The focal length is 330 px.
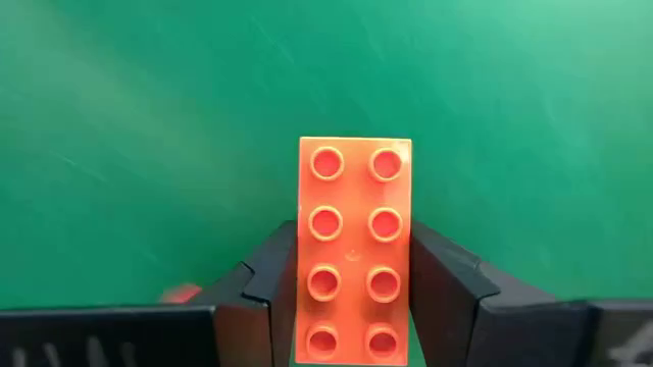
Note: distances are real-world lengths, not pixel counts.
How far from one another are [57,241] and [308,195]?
124mm

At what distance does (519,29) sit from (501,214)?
84 millimetres

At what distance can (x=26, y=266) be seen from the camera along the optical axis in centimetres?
14.3

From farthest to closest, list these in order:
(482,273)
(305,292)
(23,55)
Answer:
(23,55)
(305,292)
(482,273)

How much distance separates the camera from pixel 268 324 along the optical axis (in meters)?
0.061

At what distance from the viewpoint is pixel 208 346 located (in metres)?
0.037

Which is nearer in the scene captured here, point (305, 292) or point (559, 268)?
point (305, 292)

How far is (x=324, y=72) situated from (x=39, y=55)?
0.135 m

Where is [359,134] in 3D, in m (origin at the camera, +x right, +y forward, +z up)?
(0.015, 0.145, 0.021)

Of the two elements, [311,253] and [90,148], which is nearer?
[311,253]

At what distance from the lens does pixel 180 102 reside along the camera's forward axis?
15.0 cm

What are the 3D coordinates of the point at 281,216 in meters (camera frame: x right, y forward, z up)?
(-0.018, 0.141, -0.015)

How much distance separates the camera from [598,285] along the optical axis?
133 millimetres

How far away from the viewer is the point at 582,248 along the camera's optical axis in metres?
0.136

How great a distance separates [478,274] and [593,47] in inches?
5.54

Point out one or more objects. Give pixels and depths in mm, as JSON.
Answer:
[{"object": "orange eight-stud plastic brick", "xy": [355, 247], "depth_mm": 94}, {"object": "green table mat", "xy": [122, 122], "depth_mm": 150}]

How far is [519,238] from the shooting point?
137 mm

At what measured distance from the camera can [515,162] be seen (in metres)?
0.141
